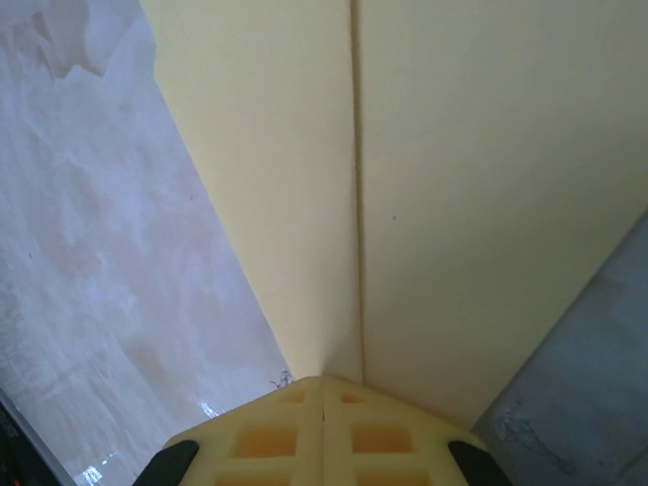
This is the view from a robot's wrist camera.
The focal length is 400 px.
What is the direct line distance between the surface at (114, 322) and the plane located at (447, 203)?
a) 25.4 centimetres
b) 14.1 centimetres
b
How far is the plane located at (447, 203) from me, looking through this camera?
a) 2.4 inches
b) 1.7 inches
a
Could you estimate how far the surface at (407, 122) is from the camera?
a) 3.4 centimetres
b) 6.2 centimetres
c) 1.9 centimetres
b
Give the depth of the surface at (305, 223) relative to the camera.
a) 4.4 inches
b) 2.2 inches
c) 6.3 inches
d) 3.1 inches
d
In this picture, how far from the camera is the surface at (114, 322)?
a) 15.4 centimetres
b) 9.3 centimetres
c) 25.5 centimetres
a
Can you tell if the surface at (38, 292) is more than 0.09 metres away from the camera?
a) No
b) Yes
b
